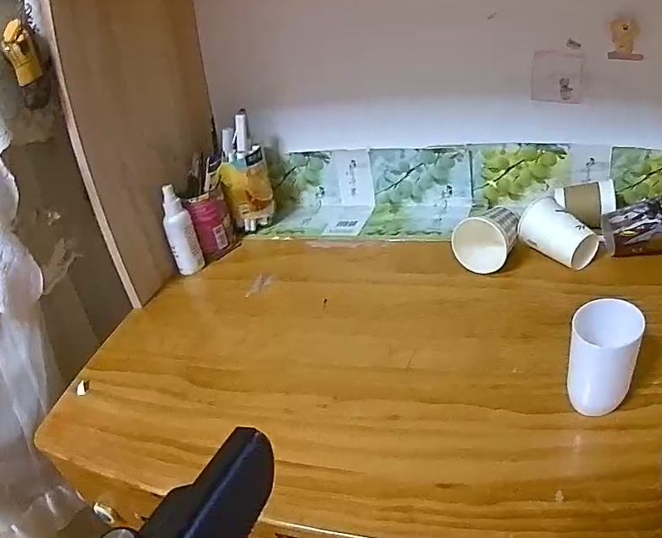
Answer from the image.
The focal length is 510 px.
Operator: The surface at x=615, y=52 — depth?
Robot: 0.560 m
Operator: Work out how far the wooden desk at pixel x=379, y=402 is from the camera's viewpoint.
Robot: 0.460 m
Operator: Which is nearer to us in this shot, the surface at x=461, y=303 or the plain white cup at pixel x=604, y=356?
Robot: the plain white cup at pixel x=604, y=356
